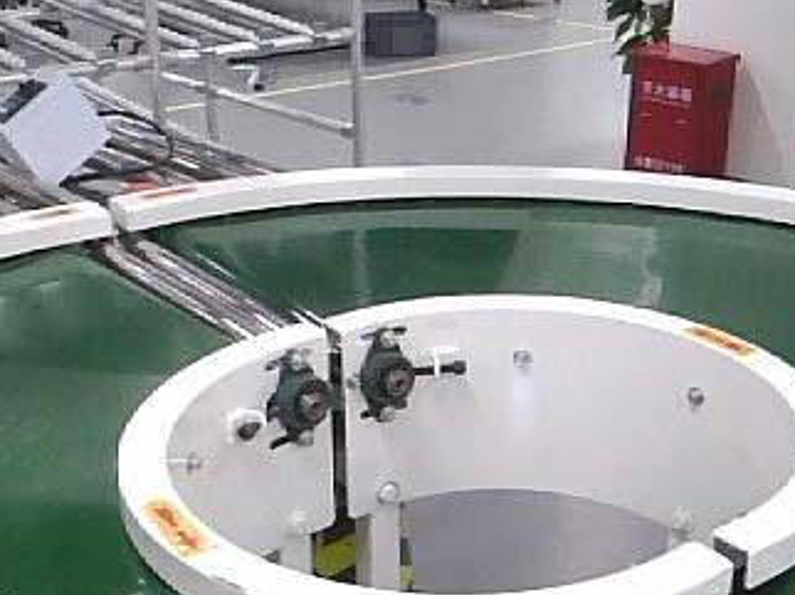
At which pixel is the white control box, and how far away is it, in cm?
(55, 127), 204.7 cm
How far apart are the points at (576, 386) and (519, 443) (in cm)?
10.0
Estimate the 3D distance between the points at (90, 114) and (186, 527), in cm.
137.2
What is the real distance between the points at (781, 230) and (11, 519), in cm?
114.0
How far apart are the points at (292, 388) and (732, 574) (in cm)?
51.7
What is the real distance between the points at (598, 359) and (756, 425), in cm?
20.5
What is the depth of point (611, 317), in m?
1.304
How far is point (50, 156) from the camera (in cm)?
205.1
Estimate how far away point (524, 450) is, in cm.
139.4
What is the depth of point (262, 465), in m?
1.249
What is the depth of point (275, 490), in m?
1.271
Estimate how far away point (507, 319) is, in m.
1.330
